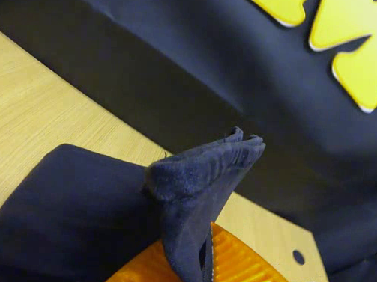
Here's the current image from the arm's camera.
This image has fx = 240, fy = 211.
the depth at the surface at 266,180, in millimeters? The surface at 266,180 sits about 554 millimeters away.
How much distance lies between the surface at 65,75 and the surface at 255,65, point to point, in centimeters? Looks like 39.2 centimeters.
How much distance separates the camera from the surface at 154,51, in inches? The surface at 154,51 sits about 15.2 inches away.
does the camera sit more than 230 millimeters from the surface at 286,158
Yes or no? Yes
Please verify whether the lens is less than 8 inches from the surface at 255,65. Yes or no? No
